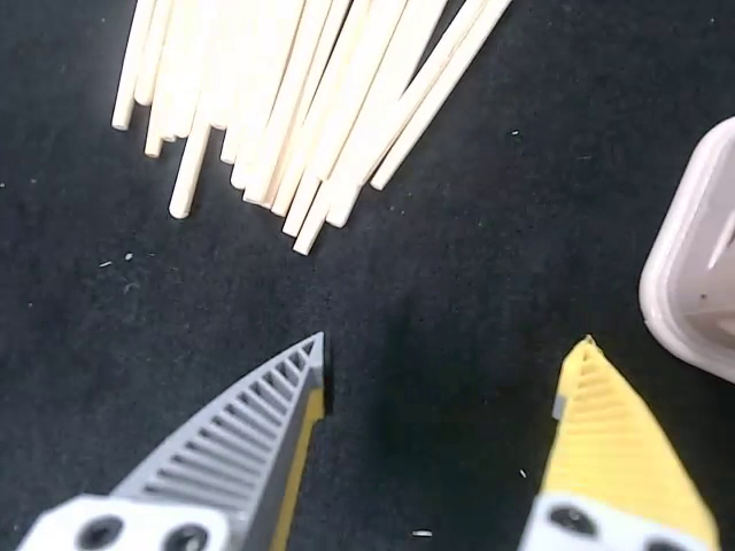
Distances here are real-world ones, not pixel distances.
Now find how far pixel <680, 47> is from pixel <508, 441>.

5.8 inches

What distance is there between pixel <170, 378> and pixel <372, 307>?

The distance is about 3.2 inches.

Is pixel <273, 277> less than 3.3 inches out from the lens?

No

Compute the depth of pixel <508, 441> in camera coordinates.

I'd say 6.7 inches.

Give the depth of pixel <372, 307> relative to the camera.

The camera is 7.2 inches from pixel <372, 307>.

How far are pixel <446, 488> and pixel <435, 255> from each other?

Somewhere around 3.1 inches.

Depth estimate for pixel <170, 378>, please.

Around 7.6 inches.

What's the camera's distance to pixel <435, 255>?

7.2 inches from the camera.

